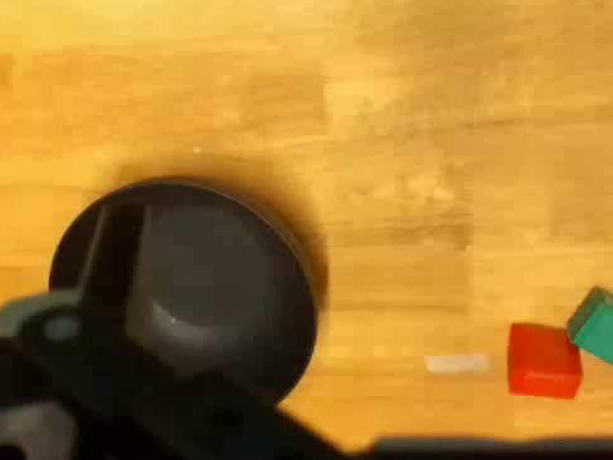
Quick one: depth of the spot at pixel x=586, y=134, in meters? The spot at pixel x=586, y=134 sits about 0.560 m away.
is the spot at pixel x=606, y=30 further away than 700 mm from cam Nope
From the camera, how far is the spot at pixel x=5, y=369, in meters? Depth: 0.110 m.
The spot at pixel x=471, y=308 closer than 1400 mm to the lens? Yep
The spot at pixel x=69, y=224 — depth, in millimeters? Its depth is about 605 mm.
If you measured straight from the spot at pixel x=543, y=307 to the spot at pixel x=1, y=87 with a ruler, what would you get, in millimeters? 388 mm
